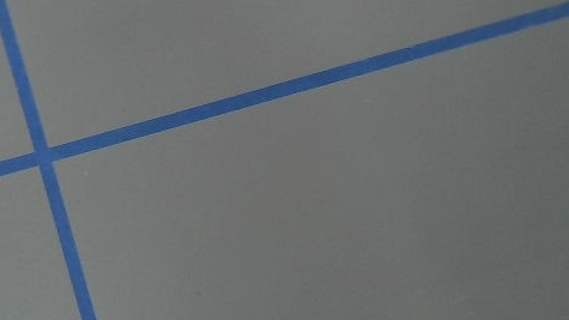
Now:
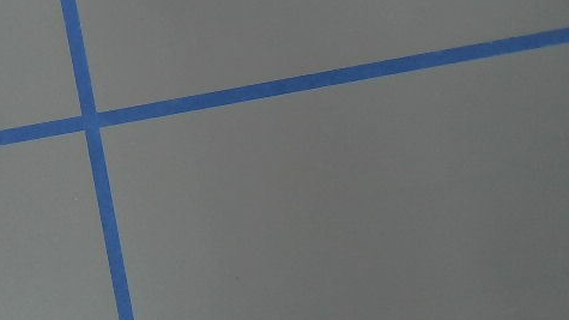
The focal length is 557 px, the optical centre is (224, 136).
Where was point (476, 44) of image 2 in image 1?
[399, 50]
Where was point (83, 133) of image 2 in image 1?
[37, 168]
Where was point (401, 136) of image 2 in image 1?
[339, 142]
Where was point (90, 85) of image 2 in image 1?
[40, 123]
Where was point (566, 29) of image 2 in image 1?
[482, 27]
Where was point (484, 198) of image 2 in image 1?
[423, 193]
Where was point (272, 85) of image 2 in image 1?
[212, 106]
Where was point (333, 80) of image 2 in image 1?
[269, 96]
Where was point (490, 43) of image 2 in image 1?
[413, 47]
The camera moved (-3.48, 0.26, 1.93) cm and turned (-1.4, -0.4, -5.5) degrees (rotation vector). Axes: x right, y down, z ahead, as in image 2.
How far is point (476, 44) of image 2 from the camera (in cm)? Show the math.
In image 1: (399, 50)
Lens distortion: small
Without the rotation = (399, 50) rotated by (1.4, 0.4, 5.5) degrees = (412, 53)
Shift in x = 412 - 476 = -64 px
Pixels from centre = 412 - 224 = 188 px
Depth = (focal length * move right - pixels from centre * move ahead) / shift = (557 * (-3.48) - 188 * 1.93) / (-64) = (-1938.36 - 362.84) / (-64) = -2301.2 / (-64) = 36.0 cm
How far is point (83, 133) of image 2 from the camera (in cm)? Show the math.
In image 1: (37, 168)
Lens distortion: small
Without the rotation = (37, 168) rotated by (1.4, 0.4, 5.5) degrees = (40, 137)
Shift in x = 40 - 83 = -43 px
Pixels from centre = 40 - 224 = -184 px
Depth = (focal length * move right - pixels from centre * move ahead) / shift = (557 * (-3.48) - (-184) * 1.93) / (-43) = (-1938.36 - (-355.12)) / (-43) = -1583.24 / (-43) = 36.8 cm
